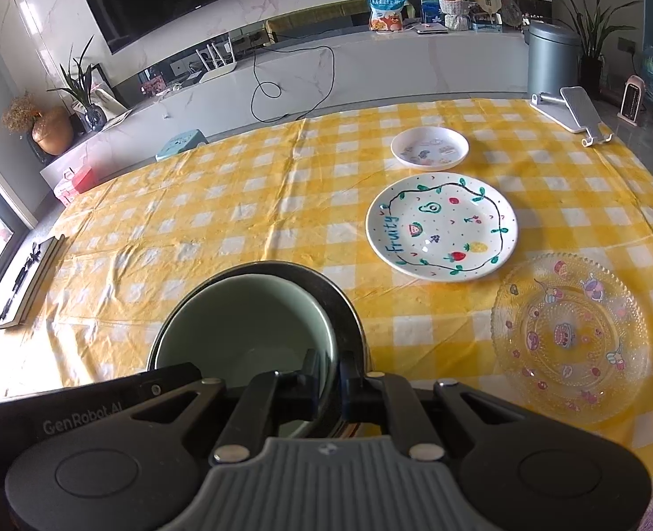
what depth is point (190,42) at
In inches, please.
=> approx. 52.6 inches
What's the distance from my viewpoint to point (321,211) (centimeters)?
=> approx. 35.2 centimeters
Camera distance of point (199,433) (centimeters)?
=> approx. 6.6 centimeters
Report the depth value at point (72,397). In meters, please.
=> approx. 0.111 meters
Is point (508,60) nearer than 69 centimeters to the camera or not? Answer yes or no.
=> no
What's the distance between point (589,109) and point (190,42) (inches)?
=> approx. 69.1 inches
